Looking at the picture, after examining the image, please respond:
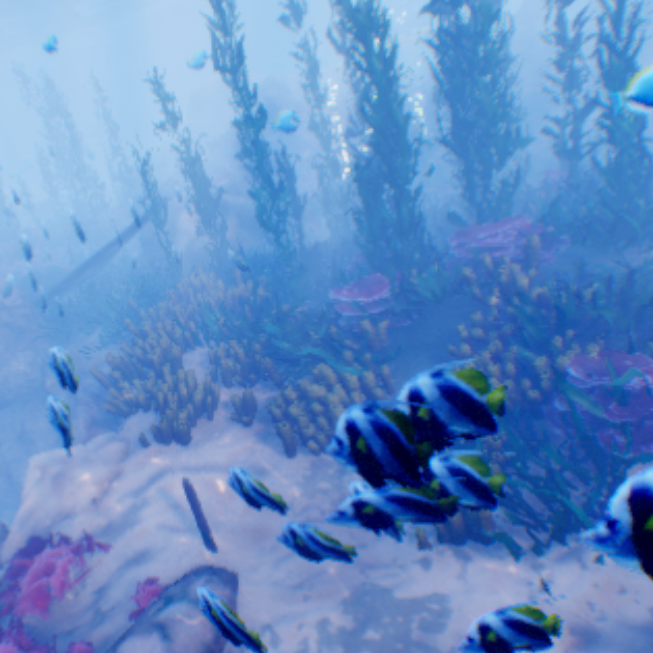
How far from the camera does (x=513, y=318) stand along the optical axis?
398 inches

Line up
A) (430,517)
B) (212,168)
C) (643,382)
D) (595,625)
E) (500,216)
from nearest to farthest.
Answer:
(430,517) → (595,625) → (643,382) → (500,216) → (212,168)

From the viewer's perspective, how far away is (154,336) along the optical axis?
12.6 m

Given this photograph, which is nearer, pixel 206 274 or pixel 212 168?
pixel 206 274

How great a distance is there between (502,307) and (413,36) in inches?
1469

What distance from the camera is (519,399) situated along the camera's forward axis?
30.2 feet

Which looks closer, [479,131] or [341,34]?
[479,131]

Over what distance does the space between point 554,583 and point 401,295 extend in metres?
5.42

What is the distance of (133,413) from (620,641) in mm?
7513

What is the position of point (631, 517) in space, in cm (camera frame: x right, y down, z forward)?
(113, 75, 283)

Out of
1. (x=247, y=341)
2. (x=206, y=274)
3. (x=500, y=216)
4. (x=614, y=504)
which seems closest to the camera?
(x=614, y=504)

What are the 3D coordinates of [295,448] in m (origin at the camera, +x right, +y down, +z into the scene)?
(-0.53, 1.80, 9.75)

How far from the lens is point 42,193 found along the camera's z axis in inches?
2082

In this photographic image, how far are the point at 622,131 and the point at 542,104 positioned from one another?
1465cm

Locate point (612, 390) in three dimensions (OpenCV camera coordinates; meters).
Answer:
(3.04, 0.74, 8.11)

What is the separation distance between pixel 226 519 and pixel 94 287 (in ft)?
41.0

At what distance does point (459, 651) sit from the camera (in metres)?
6.26

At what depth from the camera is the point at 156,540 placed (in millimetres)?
8202

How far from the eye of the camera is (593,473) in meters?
8.04

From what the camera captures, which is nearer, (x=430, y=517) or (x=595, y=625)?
(x=430, y=517)

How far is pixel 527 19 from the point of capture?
35.7m

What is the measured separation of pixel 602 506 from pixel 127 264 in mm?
18467

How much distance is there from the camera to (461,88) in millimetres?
12148
